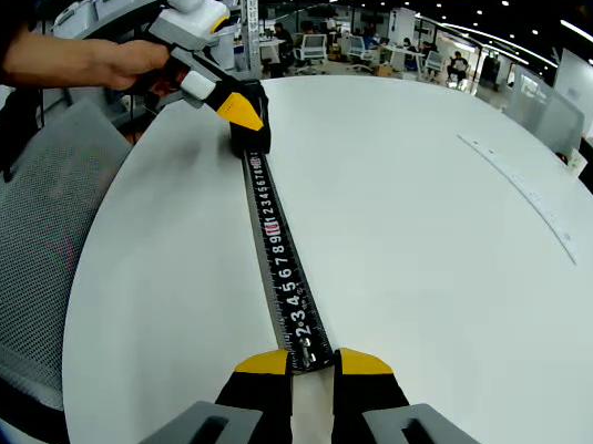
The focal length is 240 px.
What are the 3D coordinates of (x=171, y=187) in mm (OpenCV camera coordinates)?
(-139, -39, 233)

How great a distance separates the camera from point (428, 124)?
1.131ft

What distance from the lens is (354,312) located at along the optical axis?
135mm

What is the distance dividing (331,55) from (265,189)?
16.872ft

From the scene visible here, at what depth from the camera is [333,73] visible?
3347 millimetres

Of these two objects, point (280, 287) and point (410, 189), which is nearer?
point (280, 287)

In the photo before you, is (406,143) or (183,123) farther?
(183,123)

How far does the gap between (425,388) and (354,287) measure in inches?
3.25

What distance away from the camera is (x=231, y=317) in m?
0.14

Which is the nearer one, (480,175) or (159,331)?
(159,331)

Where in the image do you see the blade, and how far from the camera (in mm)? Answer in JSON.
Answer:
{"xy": [276, 243], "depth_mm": 165}

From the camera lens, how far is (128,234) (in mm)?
188

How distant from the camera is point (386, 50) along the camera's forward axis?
3.34 meters

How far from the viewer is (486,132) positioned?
0.37 m

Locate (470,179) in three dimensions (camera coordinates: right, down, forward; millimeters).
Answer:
(217, -57, 233)

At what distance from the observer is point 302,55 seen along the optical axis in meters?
2.98

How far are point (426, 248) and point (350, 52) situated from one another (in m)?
4.76

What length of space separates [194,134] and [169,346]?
0.31 meters
